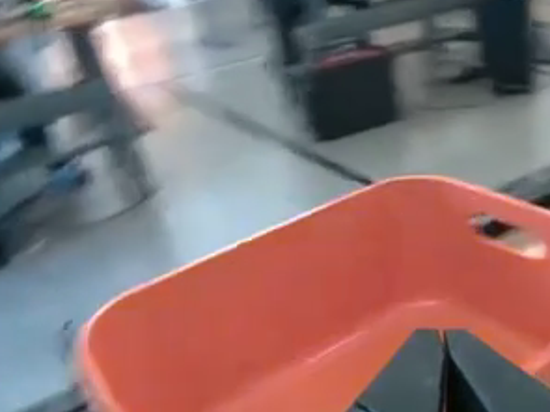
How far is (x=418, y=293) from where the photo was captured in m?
0.353

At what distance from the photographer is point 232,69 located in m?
5.309

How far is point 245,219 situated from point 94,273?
62.8 centimetres

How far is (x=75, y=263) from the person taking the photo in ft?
8.511

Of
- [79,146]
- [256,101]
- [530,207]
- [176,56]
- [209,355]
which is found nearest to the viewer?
[530,207]

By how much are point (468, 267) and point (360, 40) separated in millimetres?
3446

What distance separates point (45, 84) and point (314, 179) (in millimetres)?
1316

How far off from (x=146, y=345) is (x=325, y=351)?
99 millimetres

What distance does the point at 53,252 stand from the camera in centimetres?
273.3

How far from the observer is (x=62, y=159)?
3.115m

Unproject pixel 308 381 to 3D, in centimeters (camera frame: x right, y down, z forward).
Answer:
(1.8, 9.3, 31.6)

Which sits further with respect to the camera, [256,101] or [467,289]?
[256,101]

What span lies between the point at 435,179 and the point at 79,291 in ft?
7.264

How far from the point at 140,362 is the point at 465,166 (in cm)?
260.0

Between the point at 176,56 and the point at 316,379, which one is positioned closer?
the point at 316,379

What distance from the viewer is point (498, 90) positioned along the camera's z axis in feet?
11.642

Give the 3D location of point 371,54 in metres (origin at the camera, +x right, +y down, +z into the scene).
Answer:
(0.527, -0.803, 3.245)

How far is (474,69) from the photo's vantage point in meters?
3.889

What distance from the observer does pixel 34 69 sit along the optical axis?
307.8 cm

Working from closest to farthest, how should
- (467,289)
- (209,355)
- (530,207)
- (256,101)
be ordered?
1. (530,207)
2. (209,355)
3. (467,289)
4. (256,101)

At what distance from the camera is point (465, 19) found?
401.2 cm

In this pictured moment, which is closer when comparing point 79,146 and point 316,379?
point 316,379

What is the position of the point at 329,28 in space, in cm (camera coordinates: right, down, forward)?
(31.7, -98.5, 345.4)
